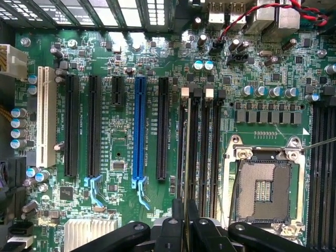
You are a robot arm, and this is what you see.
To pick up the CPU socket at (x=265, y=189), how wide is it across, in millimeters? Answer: 52 mm, roughly.
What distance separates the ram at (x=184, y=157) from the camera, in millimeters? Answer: 190 mm from the camera.
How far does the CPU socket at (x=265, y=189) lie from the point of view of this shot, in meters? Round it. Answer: Around 0.19 m.
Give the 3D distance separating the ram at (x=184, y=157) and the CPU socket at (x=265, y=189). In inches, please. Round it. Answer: About 3 in.
